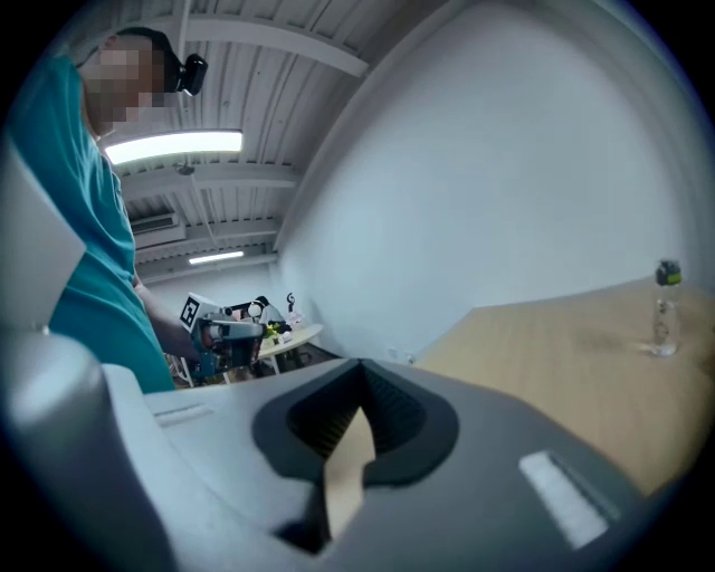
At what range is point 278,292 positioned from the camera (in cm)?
404.9

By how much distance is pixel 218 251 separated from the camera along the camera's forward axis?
3.247 m

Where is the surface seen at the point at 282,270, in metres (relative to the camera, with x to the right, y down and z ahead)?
(-1.783, -0.250, 3.710)

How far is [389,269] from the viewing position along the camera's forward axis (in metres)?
1.194

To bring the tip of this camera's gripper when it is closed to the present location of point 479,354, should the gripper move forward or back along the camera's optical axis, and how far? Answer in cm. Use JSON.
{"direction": "forward", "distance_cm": 25.9}

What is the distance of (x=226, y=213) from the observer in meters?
2.365

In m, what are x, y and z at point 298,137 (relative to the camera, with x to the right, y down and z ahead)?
(-0.675, -1.613, 1.498)

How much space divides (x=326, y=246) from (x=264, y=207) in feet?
5.869

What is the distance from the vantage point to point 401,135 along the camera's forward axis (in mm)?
860

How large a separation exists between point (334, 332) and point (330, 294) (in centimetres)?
51.0

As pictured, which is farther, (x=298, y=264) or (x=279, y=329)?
(x=298, y=264)

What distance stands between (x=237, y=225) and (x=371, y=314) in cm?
304.6

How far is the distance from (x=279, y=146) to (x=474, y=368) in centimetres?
244.3

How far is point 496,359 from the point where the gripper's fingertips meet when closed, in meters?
0.415

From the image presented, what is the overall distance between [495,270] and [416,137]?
0.861 meters

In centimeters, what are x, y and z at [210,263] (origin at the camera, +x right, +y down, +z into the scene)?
(-335.9, -42.1, 309.2)

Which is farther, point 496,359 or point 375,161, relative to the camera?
point 375,161

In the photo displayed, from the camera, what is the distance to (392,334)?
1278 mm

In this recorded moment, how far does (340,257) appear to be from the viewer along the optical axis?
5.456 ft

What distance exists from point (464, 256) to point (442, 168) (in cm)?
47.7

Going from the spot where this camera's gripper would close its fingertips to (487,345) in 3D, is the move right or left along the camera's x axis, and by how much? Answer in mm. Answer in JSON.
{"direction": "right", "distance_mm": 366}

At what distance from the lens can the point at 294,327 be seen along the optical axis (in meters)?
1.444

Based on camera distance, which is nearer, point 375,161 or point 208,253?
point 375,161

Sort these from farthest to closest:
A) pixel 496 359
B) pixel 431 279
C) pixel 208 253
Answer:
pixel 208 253
pixel 431 279
pixel 496 359

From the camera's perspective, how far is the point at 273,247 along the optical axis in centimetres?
379.9

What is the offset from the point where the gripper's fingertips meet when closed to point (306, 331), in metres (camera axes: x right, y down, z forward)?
(-0.420, 0.352, 1.208)

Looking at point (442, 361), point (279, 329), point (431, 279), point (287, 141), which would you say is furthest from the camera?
point (287, 141)
